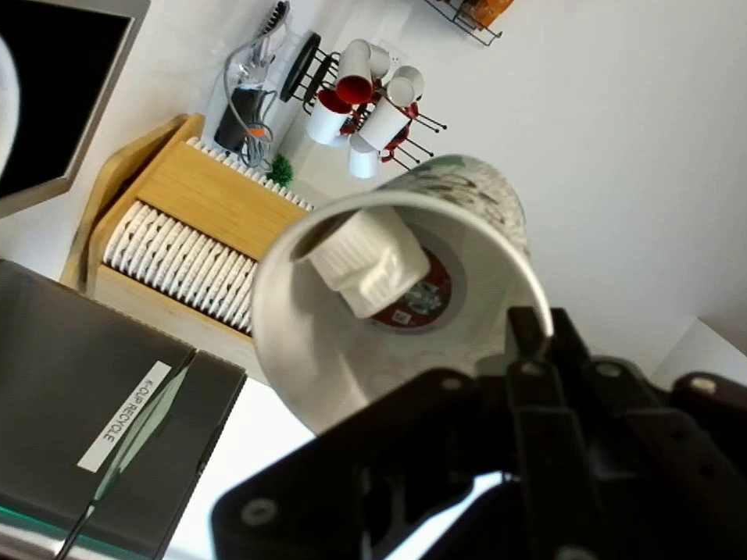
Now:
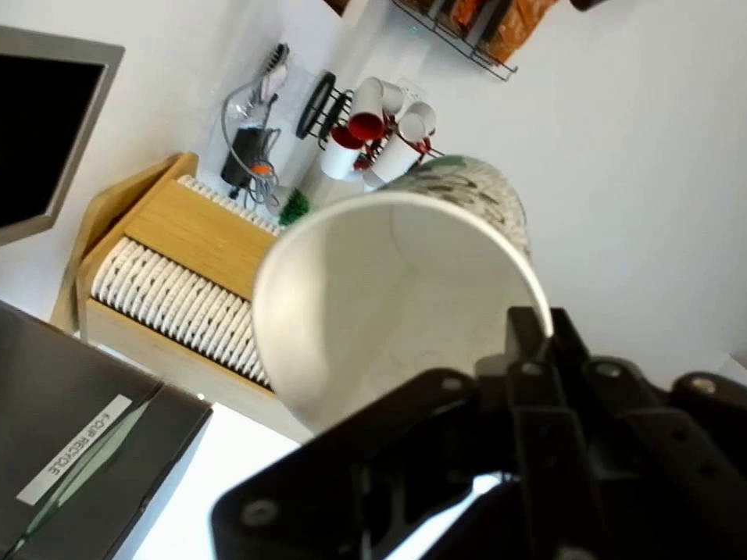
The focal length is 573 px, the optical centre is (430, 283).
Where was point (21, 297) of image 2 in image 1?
[36, 263]
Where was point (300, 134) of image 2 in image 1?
[284, 97]
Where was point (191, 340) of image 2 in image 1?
[208, 307]
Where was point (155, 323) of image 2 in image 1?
[171, 290]
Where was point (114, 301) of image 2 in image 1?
[128, 268]
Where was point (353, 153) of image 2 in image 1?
[340, 117]
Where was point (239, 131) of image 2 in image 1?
[236, 92]
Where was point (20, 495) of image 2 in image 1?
[81, 462]
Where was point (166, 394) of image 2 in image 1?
[202, 360]
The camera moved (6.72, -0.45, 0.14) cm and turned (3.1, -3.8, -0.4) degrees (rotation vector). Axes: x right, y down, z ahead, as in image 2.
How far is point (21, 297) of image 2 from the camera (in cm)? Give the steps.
Same point in image 1: (36, 263)
Lens distortion: small
Without the rotation = (36, 263) rotated by (-3.1, 3.8, 0.4) degrees = (90, 292)
Shift in x = 90 − 21 = 69 px
Pixels from centre = 90 − 430 = -340 px
Depth = (focal length × move right − pixels from centre × move ahead) / shift = (573 × 6.72 − (-340) × 0.14) / 69 = (3850.56 − (-47.6)) / 69 = 3898.16 / 69 = 56.5 cm
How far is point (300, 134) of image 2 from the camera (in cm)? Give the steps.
Same point in image 1: (284, 97)
Lens distortion: small
Without the rotation = (284, 97) rotated by (-3.1, 3.8, 0.4) degrees = (327, 132)
Shift in x = 327 − 300 = 27 px
Pixels from centre = 327 − 430 = -103 px
Depth = (focal length × move right − pixels from centre × move ahead) / shift = (573 × 6.72 − (-103) × 0.14) / 27 = (3850.56 − (-14.42)) / 27 = 3864.98 / 27 = 143.1 cm
